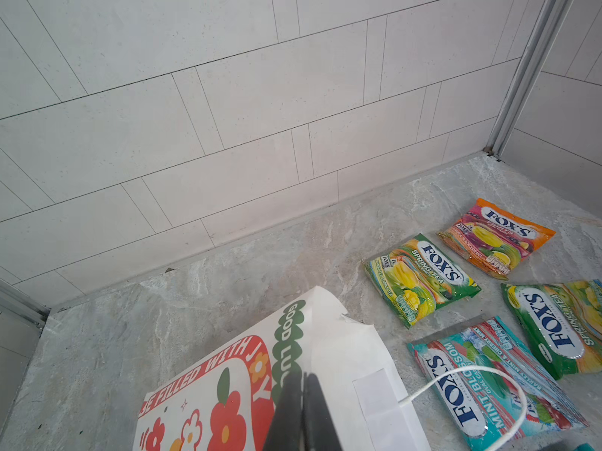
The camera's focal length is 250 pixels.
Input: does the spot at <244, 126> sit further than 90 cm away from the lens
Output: no
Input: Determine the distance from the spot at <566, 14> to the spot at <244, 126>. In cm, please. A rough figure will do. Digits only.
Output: 67
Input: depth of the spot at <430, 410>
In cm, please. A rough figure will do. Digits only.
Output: 32
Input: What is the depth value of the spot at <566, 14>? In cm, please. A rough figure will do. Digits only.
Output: 53
